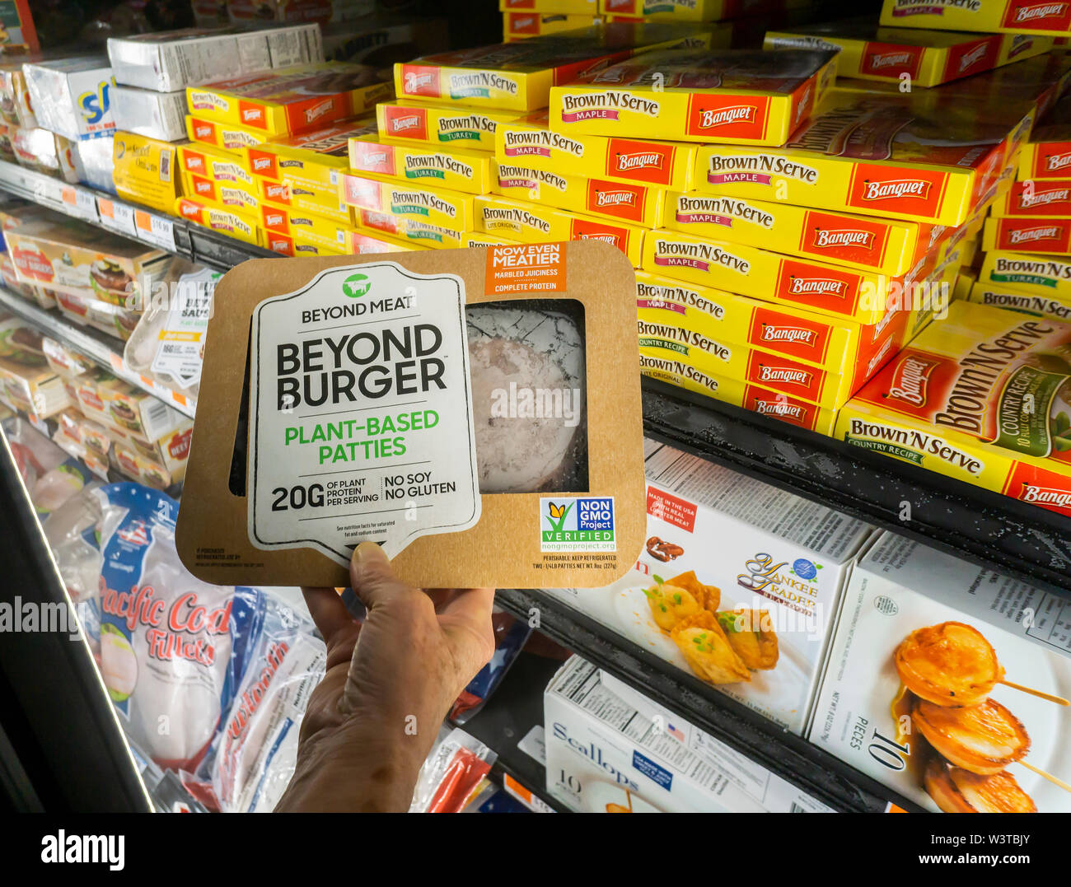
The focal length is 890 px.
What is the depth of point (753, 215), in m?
0.471
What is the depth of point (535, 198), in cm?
55.3
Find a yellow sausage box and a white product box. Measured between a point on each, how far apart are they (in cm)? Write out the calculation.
Yellow sausage box: at (873, 168), depth ~ 43.0 cm
White product box: at (740, 572), depth ~ 53.7 cm
Difference in the image plane ~ 21.6 cm
Depth difference = 53.7 - 43.0 = 10.7 cm
Total distance = sqrt(difference in the image plane**2 + depth difference**2) = sqrt(21.6**2 + 10.7**2) = 24.1 cm
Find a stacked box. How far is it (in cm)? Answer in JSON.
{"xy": [697, 96], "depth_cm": 47.3}
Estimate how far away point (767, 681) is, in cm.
55.4
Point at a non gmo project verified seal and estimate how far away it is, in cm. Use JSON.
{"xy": [577, 524], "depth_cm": 45.7}
